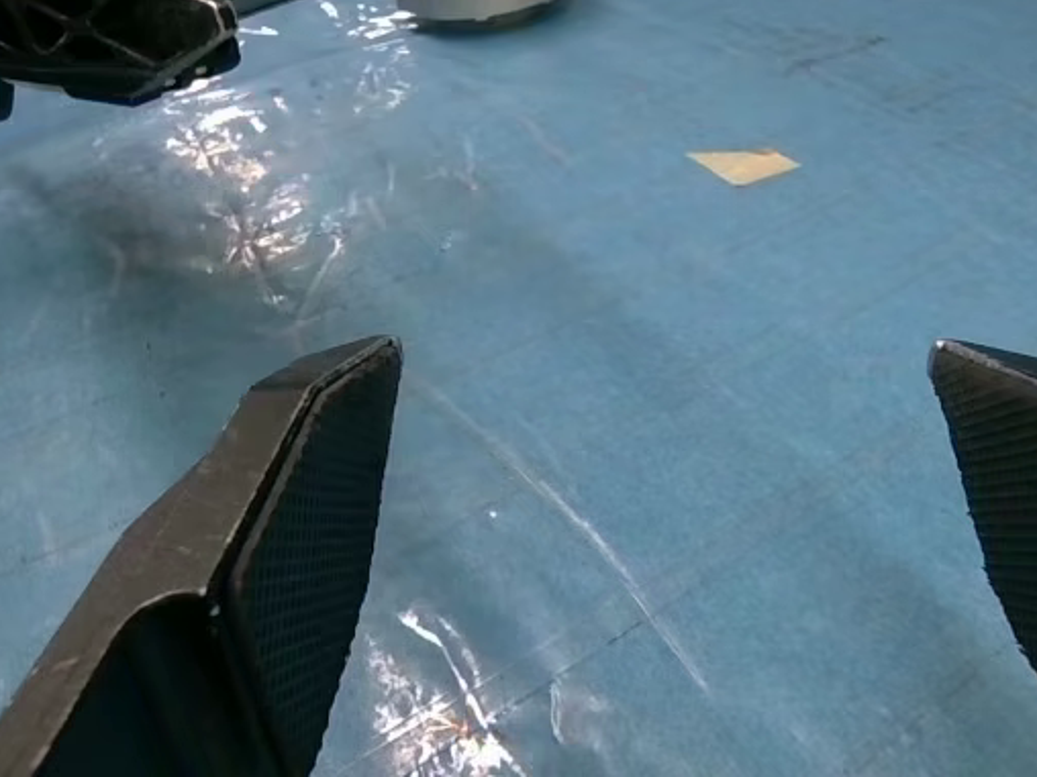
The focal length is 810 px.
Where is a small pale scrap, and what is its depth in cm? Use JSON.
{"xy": [766, 164], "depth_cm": 27.1}
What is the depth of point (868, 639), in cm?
13.9
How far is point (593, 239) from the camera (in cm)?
24.5
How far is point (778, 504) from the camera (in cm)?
16.3
